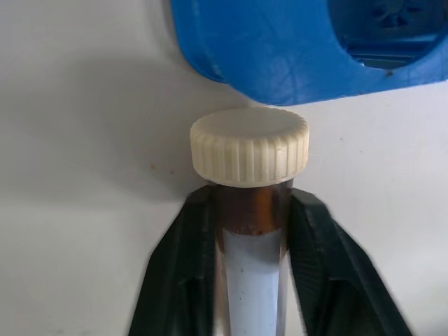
Query: Before I do anything, I need to know how wide the cream cap is. [mm] Just the number.
Result: 32
